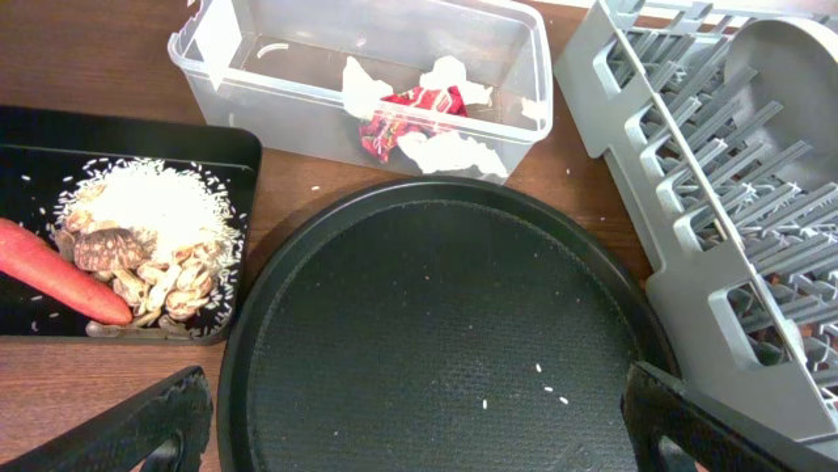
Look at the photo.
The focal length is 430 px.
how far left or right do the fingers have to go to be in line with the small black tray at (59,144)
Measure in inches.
left 12.1 in
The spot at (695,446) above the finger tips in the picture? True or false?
false
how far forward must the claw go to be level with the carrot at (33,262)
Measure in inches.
about 6.9 in
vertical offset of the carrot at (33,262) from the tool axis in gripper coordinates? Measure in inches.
down 2.7 in
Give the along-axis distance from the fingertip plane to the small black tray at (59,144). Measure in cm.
about 28.5 cm
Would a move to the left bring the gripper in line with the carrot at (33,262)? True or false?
true
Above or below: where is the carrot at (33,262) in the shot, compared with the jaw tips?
above
